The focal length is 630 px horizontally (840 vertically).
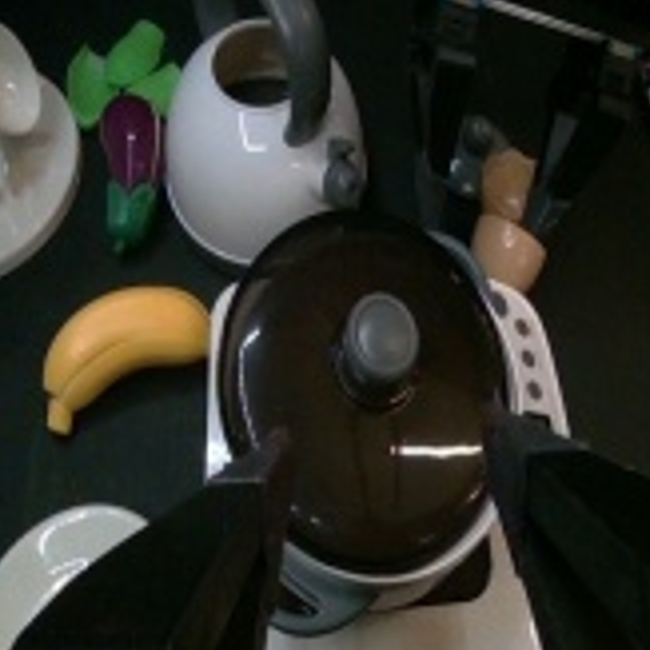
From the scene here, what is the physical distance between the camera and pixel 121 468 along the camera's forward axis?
31.6 centimetres

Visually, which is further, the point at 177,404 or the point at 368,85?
the point at 368,85

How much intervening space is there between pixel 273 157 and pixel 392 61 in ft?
0.59

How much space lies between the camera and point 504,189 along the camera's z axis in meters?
0.36

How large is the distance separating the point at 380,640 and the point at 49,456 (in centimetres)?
17.9

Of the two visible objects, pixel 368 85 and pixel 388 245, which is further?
pixel 368 85

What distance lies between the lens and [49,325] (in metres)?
0.35

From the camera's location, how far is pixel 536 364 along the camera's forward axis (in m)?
0.32

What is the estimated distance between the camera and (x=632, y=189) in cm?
42.0

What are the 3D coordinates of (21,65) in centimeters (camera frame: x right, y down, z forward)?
(-16.6, -10.7, 36.0)

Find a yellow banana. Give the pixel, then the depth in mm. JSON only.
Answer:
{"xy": [125, 348], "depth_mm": 313}

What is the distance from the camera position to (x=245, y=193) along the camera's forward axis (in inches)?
13.05

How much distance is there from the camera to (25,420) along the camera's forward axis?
1.066ft

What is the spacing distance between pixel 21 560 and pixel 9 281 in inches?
4.95

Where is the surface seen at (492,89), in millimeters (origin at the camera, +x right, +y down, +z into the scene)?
(126, -133, 463)

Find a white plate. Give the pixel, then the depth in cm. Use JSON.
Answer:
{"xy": [5, 604], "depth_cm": 28.2}

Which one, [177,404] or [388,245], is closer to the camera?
[388,245]

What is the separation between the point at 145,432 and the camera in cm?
32.4

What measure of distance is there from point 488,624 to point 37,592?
19.7cm

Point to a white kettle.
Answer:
(269, 113)
